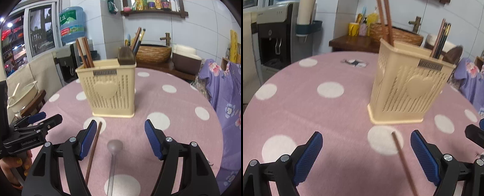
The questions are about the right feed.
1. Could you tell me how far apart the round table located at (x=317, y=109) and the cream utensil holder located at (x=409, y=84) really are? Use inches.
7.6 in.
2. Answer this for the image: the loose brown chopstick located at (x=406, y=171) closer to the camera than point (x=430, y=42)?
Yes.
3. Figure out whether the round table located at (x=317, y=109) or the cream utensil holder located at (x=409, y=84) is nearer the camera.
The cream utensil holder.
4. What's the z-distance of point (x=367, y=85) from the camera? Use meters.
0.372 m.
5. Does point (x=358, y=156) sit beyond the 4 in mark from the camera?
Yes.
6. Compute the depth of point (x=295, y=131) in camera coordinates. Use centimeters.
20.7 cm.
